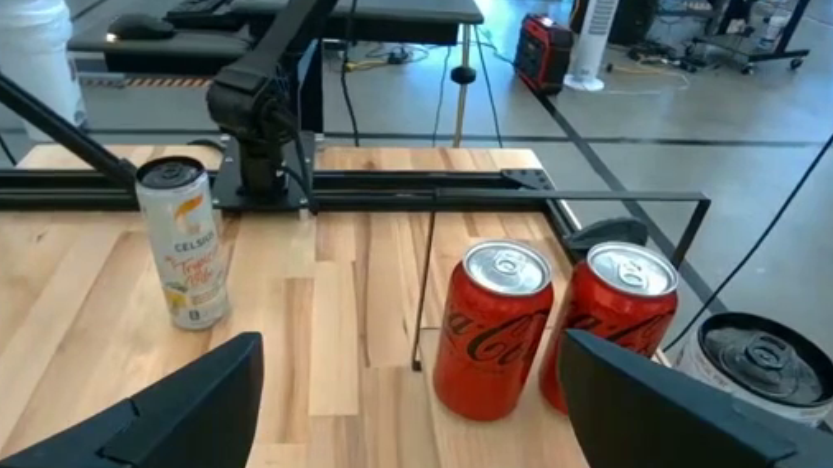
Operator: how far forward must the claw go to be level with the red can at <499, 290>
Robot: 19.0cm along the approach axis.
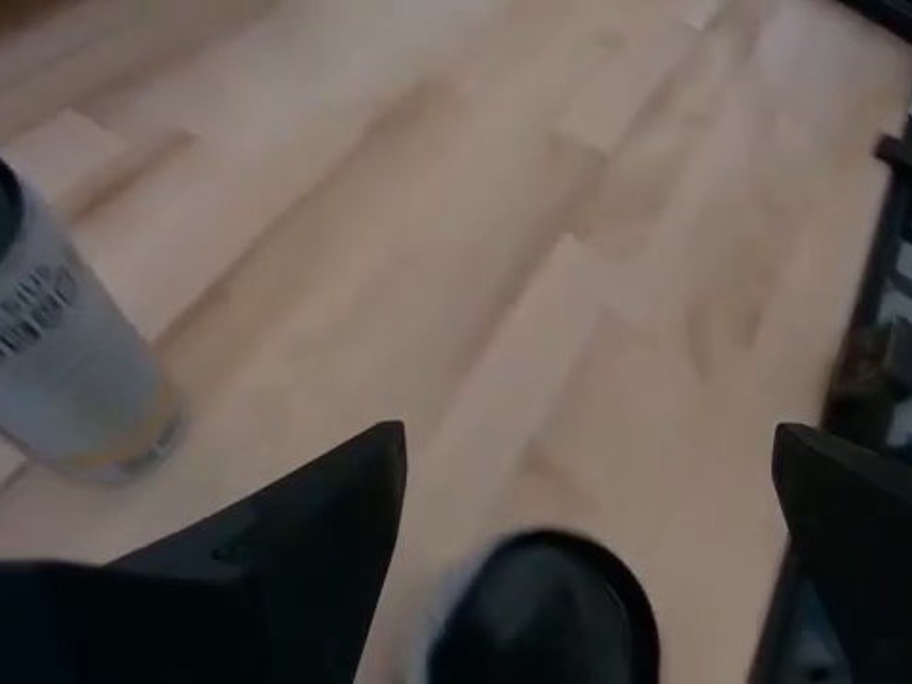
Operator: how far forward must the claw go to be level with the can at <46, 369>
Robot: 7.1cm along the approach axis.
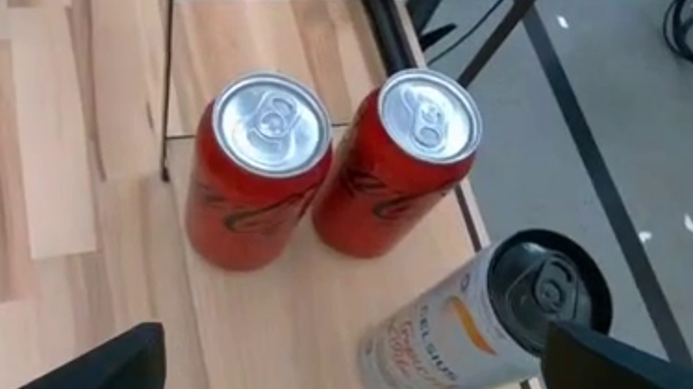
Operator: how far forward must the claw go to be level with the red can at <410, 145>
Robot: 18.8cm along the approach axis.
